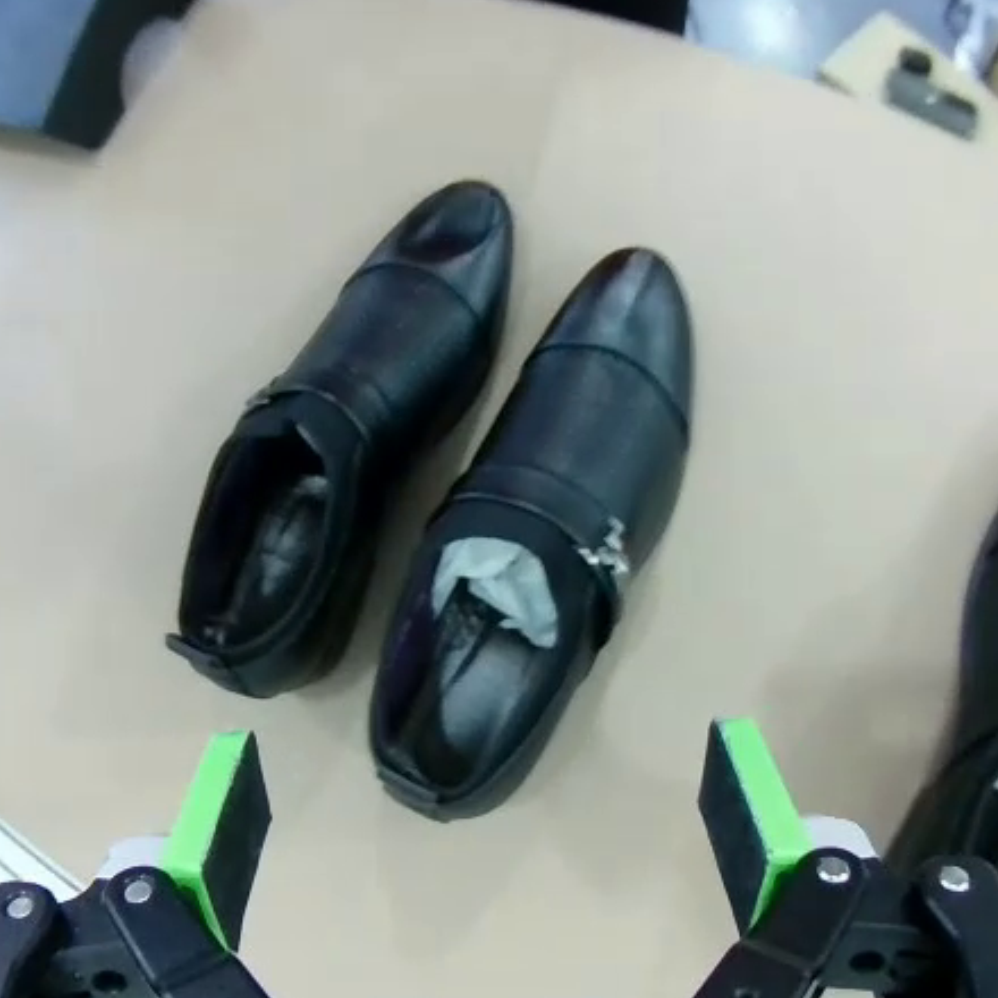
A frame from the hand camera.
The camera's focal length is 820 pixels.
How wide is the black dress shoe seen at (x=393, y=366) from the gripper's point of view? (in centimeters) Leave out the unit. 6.9
